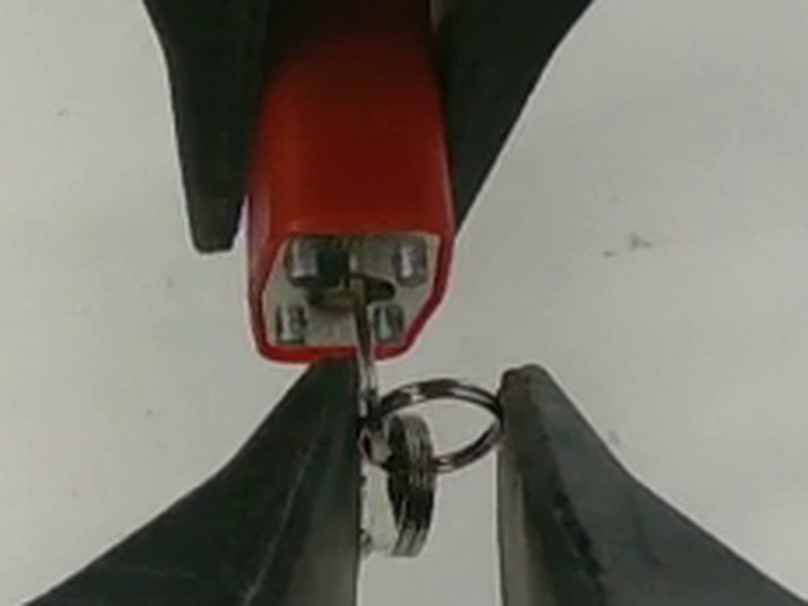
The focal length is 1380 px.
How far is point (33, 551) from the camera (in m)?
0.323
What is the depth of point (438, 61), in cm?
13.8
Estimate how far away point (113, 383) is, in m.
0.346
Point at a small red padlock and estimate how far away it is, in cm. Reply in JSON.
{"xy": [351, 215], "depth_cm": 12.6}
